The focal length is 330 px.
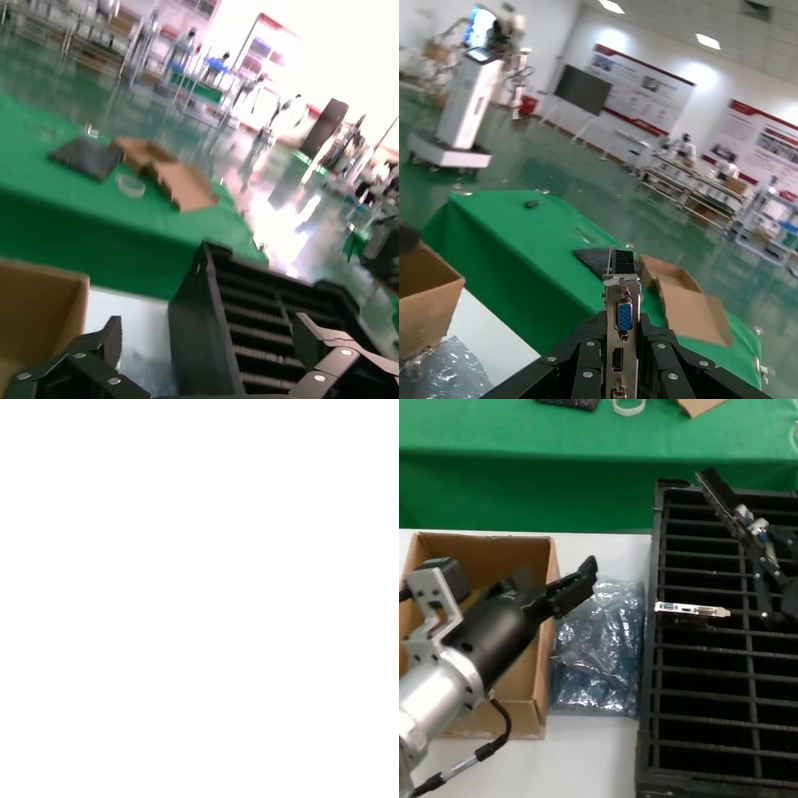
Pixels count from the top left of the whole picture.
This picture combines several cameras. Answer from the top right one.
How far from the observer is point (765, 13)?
5.218m

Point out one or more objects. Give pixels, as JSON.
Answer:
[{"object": "blue port", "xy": [622, 320]}]

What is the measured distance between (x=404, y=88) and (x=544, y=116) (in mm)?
3412

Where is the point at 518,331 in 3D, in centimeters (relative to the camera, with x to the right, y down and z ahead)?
(-25.5, 42.0, 103.6)

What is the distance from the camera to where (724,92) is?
734.9cm

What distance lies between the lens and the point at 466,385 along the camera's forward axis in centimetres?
52.8

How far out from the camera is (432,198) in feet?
8.810

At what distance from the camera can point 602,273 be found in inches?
44.28

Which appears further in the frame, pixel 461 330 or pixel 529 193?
pixel 529 193

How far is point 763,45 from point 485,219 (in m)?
6.855

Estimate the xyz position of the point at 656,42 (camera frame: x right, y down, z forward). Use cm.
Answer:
(138.3, -375.3, 775.7)

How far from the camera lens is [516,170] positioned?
438.3cm

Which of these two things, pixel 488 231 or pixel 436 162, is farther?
pixel 436 162

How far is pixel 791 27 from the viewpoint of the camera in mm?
5210

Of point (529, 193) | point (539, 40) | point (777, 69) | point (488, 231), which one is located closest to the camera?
point (488, 231)

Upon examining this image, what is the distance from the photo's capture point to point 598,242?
1.398 metres

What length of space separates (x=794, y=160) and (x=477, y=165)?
21.170 ft

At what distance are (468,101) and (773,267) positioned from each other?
19.135 ft
